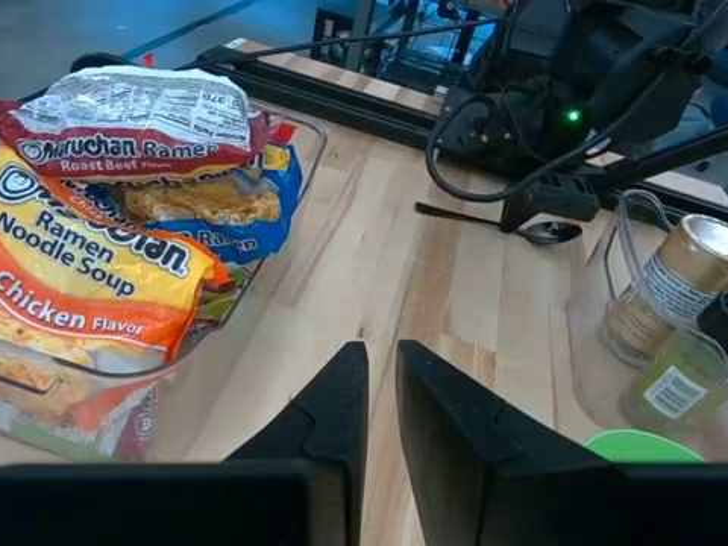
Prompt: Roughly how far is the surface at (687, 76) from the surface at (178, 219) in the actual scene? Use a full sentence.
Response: The real-world distance between the surface at (687, 76) and the surface at (178, 219) is approximately 0.334 meters.

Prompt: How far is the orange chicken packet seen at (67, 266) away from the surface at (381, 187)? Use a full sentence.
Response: The straight-line distance between the orange chicken packet seen at (67, 266) and the surface at (381, 187) is 0.358 meters.

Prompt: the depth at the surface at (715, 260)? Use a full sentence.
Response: The surface at (715, 260) sits 0.339 meters from the camera.

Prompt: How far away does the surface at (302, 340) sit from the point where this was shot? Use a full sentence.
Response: The camera sees the surface at (302, 340) at a depth of 0.349 meters.

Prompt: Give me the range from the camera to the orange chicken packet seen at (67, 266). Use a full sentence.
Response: The estimated depth of the orange chicken packet seen at (67, 266) from the camera is 0.221 meters.

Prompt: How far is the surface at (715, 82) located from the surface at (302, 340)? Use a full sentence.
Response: The surface at (715, 82) and the surface at (302, 340) sit about 3.525 meters from each other.

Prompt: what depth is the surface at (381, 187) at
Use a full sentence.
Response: Looking through the camera, the surface at (381, 187) is about 0.531 meters away.

